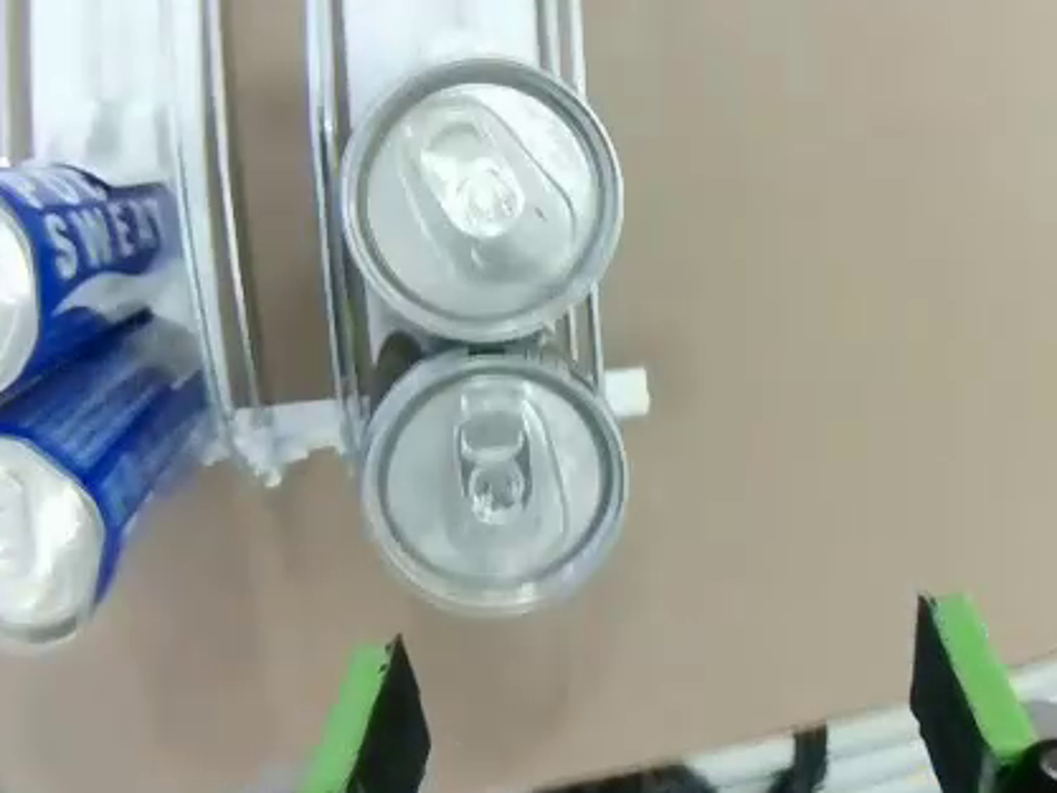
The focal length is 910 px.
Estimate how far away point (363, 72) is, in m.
0.286
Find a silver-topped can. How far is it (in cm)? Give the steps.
Position in the image: (498, 472)
Edge pixels: (363, 483), (627, 483)
Size in pixels = 627 - 363 = 264 px
True size ≈ 5.4 cm
Depth = focal length · true size / size in pixels = 910 · 5.4 / 264 = 18.6 cm
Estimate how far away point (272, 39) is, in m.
0.278
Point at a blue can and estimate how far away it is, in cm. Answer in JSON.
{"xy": [41, 485], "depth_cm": 16.5}
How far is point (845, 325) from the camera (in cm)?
35.4
